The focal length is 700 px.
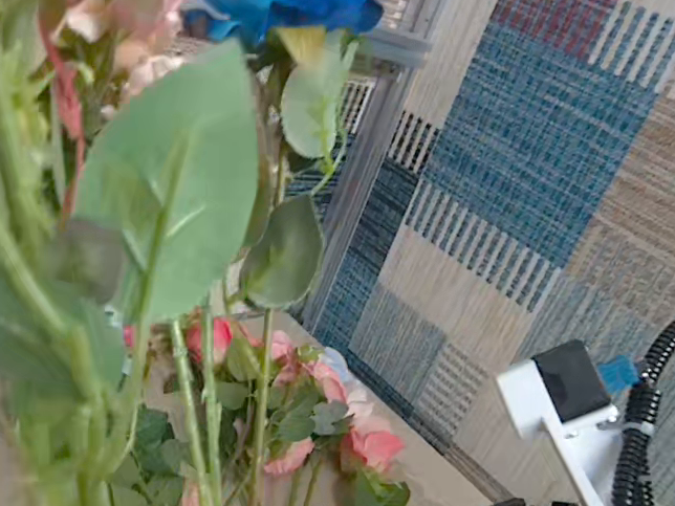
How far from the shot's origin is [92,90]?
0.14 metres

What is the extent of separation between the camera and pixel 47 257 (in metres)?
0.13

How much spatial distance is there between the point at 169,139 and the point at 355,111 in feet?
2.69

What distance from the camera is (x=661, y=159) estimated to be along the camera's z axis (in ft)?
2.45

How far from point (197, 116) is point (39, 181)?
0.108ft

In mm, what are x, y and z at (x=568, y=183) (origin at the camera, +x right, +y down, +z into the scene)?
(246, -67, 810)

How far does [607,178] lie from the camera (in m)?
0.78

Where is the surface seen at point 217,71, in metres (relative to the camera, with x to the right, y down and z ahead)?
(-0.023, -0.031, 0.131)

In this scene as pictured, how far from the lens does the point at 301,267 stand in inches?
9.49

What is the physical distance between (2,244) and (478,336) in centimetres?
80.6

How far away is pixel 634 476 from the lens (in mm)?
328

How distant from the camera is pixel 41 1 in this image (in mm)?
128

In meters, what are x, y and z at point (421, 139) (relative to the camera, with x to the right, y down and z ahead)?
(0.100, -0.131, 0.932)

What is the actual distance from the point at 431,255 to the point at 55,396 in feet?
2.65

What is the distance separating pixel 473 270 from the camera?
89.2cm

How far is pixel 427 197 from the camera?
3.052ft

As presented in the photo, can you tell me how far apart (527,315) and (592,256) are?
0.327ft
